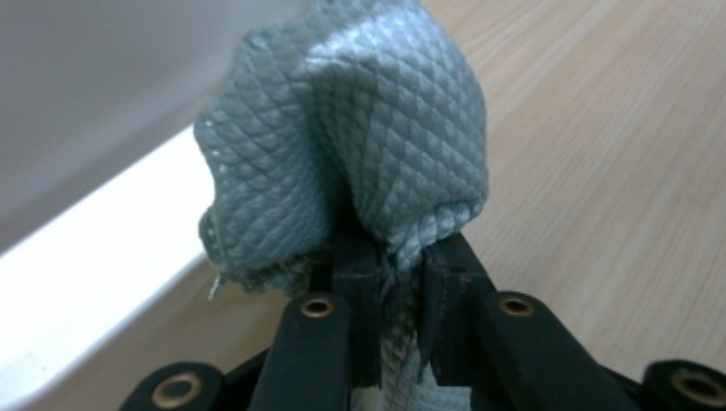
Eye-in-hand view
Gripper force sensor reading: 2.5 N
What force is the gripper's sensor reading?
The gripper's force sensor reads 2.5 N.
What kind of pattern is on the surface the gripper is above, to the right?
Fine wood grain
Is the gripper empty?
No, it isn't
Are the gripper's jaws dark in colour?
Yes, they are
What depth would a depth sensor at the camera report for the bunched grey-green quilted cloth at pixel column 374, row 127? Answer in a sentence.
The scene depth at the bunched grey-green quilted cloth at pixel column 374, row 127 is 0.079 m.
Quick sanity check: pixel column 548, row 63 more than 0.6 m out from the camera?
no
